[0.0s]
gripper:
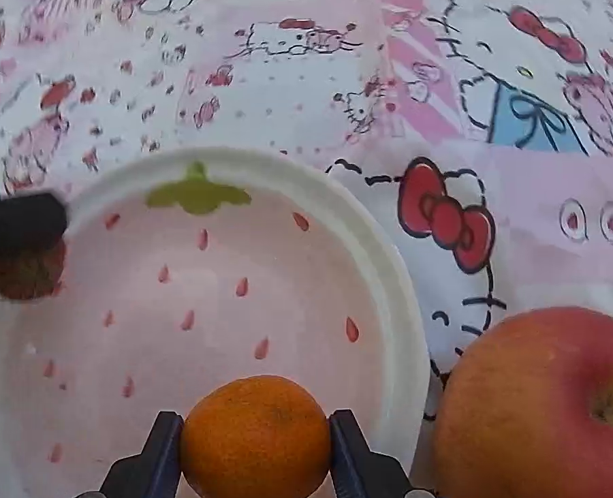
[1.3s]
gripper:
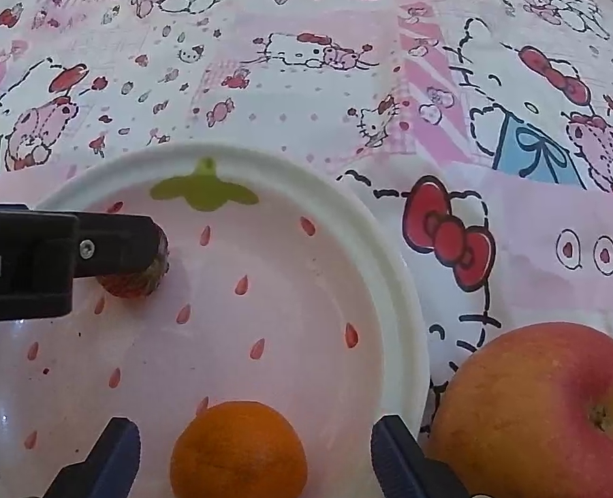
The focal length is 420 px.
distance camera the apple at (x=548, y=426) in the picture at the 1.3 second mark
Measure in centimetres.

8.3

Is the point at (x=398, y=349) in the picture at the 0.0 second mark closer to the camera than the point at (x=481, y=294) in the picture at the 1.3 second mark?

yes

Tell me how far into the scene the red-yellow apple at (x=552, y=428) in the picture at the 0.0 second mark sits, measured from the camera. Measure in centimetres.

7.9

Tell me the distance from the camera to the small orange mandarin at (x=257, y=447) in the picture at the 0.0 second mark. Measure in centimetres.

9.2

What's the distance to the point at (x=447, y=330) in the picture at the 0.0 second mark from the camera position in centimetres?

14.8

